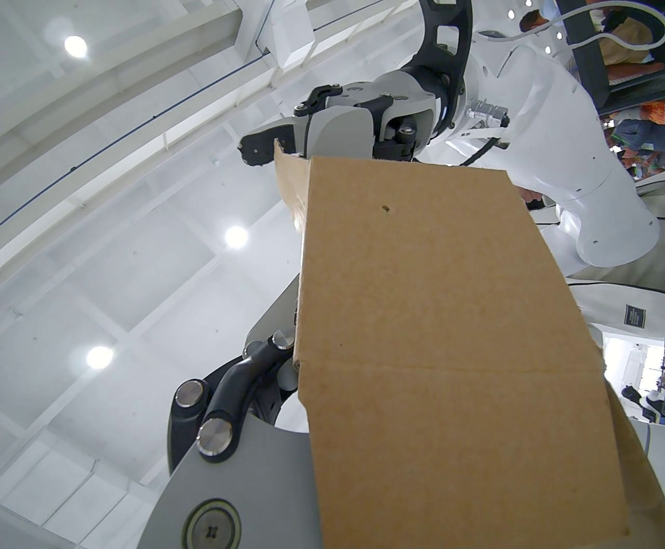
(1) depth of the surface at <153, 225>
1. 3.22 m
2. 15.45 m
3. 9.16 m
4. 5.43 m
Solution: 1
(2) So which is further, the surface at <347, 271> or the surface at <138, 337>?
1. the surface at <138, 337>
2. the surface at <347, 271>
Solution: 1
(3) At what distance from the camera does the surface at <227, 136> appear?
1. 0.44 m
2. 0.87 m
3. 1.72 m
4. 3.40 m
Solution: 4
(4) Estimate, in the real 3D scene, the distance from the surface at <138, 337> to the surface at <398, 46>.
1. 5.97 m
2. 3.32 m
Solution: 1
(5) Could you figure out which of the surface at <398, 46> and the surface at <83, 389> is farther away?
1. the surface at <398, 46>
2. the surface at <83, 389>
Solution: 1
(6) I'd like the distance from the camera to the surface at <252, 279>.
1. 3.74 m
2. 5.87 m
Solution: 1
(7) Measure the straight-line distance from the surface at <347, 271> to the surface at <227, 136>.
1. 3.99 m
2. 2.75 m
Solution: 1
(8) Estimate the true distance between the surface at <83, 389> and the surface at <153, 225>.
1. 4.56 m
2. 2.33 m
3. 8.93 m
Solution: 2
